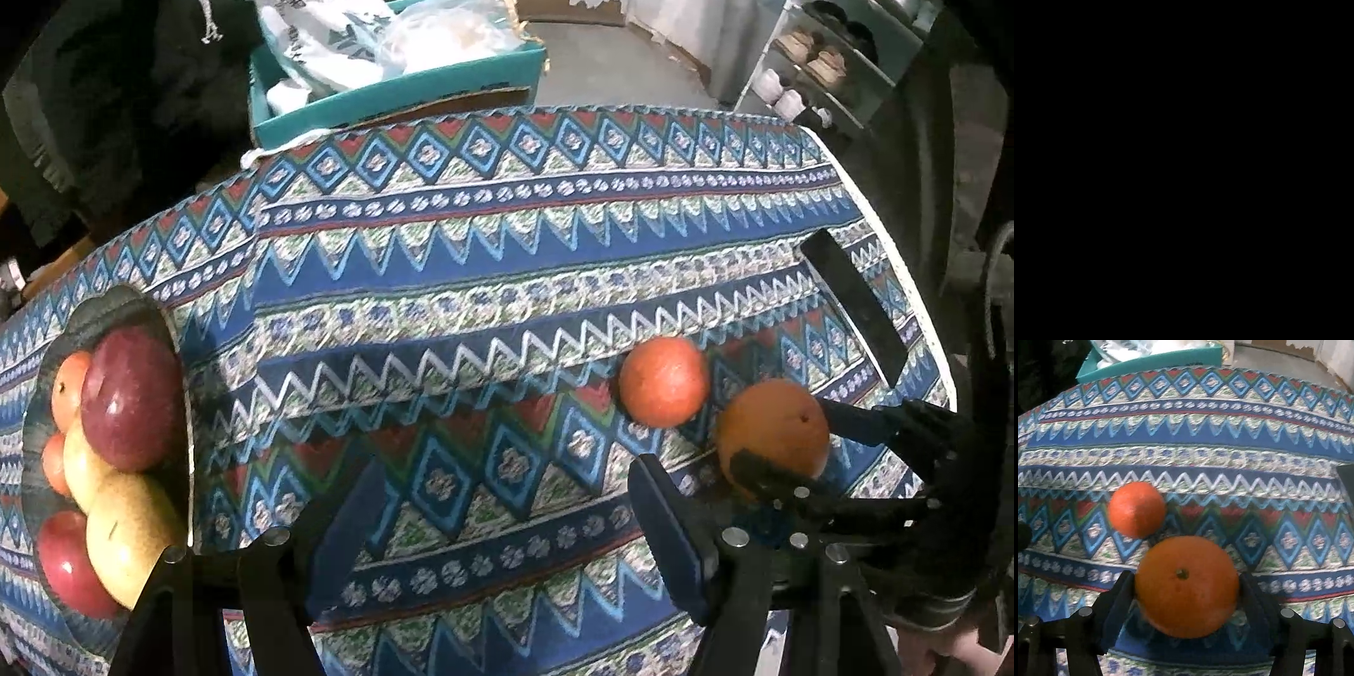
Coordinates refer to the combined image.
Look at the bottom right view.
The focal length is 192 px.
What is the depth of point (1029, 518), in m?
0.161
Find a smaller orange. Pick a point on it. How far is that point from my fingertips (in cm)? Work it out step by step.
Where the fingertips would meet: pixel (1187, 579), depth ≈ 12.9 cm
Smaller orange: pixel (1137, 508), depth ≈ 13.1 cm
Ahead = object depth - fingertip depth = 13.1 - 12.9 = 0.2 cm
Right of the fingertips ≈ -3.5 cm
Down from the fingertips ≈ -4.9 cm
Straight-line distance = sqrt(ahead^2 + right^2 + down^2) = sqrt(0.2^2 + (-3.5)^2 + (-4.9)^2) = 6.0 cm
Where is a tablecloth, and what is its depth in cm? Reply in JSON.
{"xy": [1225, 456], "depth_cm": 18.5}
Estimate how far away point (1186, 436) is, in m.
0.195
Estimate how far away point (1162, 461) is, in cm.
18.7
